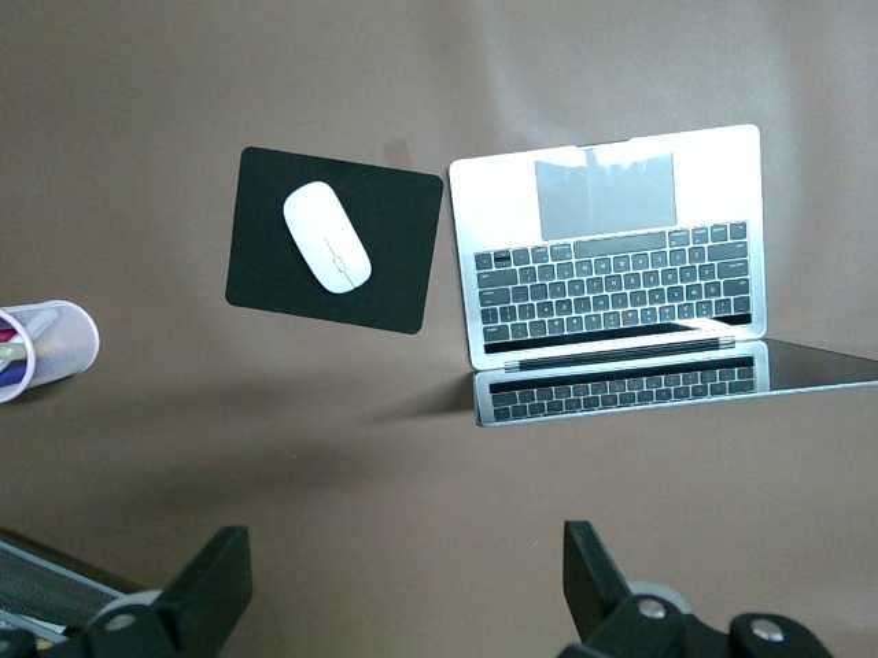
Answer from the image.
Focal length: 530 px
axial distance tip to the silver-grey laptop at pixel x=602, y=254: 376 millimetres.
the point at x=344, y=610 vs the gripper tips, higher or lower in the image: Lower.
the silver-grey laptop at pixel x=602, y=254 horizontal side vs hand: Right.
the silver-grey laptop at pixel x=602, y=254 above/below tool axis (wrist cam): 110 millimetres up.
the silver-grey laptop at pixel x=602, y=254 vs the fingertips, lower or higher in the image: Higher.
